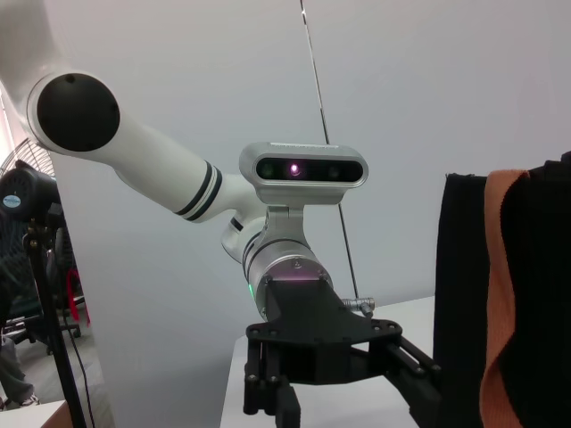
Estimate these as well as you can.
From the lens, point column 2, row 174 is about 1.423 m away.
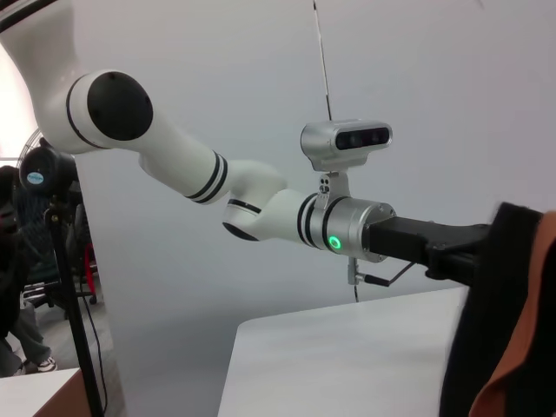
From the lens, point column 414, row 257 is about 0.452 m away.
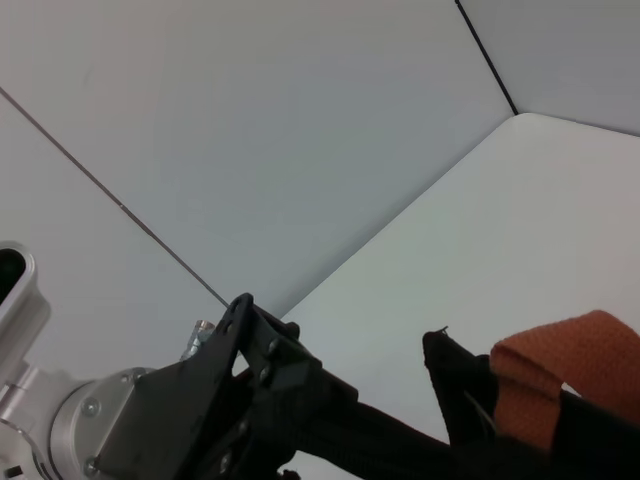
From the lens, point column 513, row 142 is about 0.667 m away.
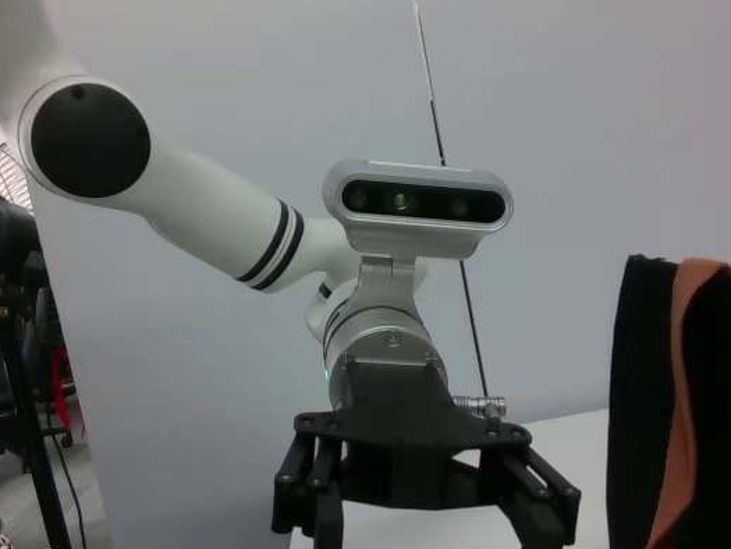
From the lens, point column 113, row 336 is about 0.801 m away.
